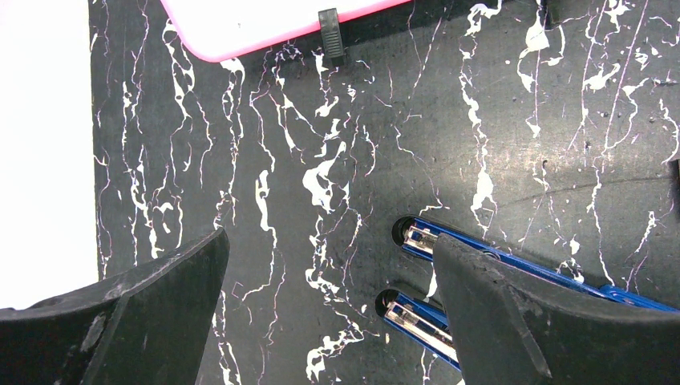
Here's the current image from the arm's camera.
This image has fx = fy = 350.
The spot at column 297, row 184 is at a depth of 29.3 cm.
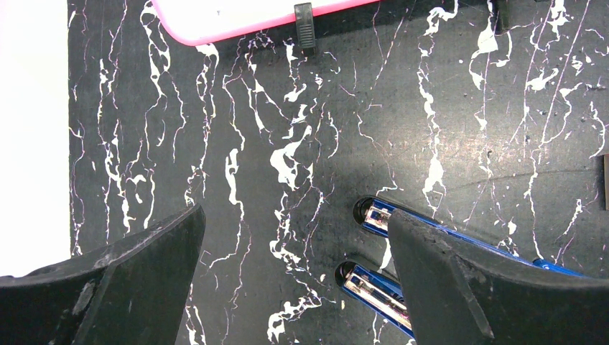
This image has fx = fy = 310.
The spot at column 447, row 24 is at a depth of 24.3 cm.
